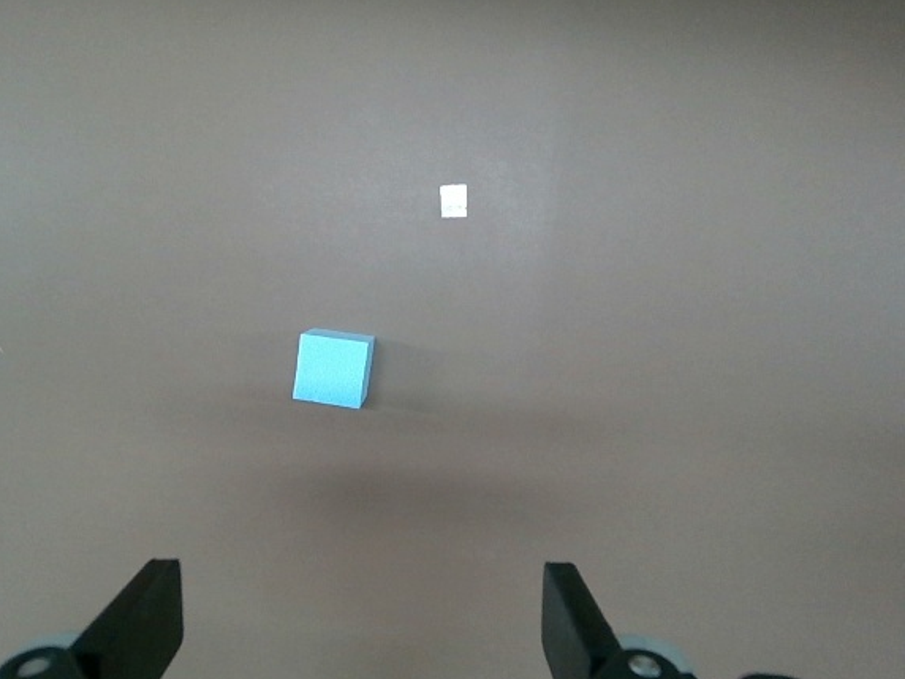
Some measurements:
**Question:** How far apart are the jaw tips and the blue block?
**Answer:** approximately 37.9 centimetres

